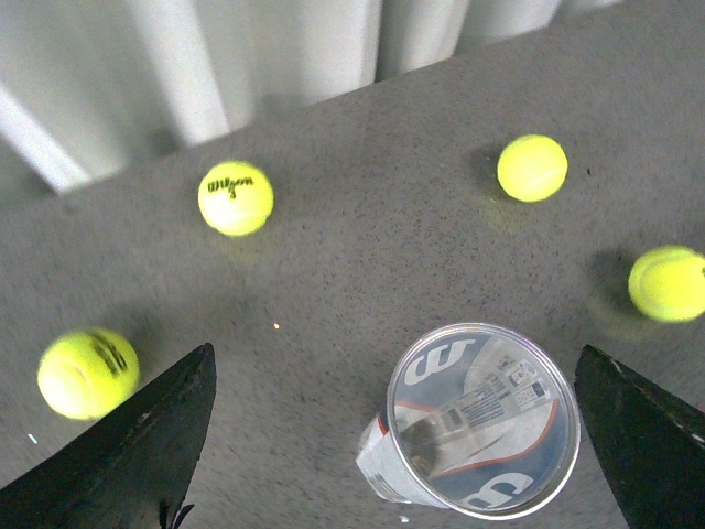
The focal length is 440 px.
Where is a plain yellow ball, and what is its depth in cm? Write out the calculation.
Location: (532, 165)
Edges: (515, 140), (549, 196)
Size in pixels = sqrt((549 - 515)^2 + (196 - 140)^2) = 66 px
Real size: about 6.7 cm
Depth = focal length * real size / size in pixels = 440 * 6.7 / 66 = 44.7 cm
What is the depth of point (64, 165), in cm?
42.9
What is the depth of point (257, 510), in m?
0.335
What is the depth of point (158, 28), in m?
0.364
